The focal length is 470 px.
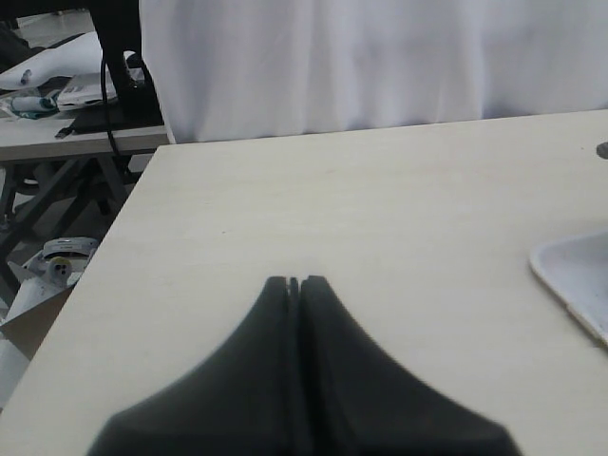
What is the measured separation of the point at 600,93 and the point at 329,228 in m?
0.46

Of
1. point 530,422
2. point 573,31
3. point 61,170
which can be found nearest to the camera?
point 530,422

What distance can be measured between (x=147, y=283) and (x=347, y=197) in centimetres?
22.7

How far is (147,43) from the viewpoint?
0.61m

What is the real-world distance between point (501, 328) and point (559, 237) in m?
0.13

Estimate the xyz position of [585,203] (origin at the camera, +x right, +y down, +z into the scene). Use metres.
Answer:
(0.281, -0.003, 0.469)

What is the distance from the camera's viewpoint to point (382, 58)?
2.034 ft

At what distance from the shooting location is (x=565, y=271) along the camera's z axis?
1.270ft

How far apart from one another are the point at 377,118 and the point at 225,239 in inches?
12.37

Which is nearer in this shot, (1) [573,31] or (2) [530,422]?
(2) [530,422]

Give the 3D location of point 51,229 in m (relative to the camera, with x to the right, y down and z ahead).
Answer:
(-0.875, 0.079, 1.648)

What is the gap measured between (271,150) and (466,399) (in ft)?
1.38

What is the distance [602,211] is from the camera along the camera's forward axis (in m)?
0.46

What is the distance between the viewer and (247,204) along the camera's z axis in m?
0.52

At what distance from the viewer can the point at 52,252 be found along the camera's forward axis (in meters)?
1.24

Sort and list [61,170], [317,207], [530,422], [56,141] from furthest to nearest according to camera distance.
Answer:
[61,170] > [56,141] > [317,207] > [530,422]

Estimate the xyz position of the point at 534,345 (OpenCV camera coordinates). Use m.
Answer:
(0.162, 0.097, 0.330)

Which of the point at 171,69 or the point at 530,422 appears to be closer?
the point at 530,422

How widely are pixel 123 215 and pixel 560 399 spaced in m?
0.45

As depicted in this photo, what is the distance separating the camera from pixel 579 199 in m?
0.48

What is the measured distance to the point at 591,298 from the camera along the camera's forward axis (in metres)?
0.36

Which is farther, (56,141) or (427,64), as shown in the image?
(56,141)

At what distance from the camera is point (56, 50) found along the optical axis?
0.94m
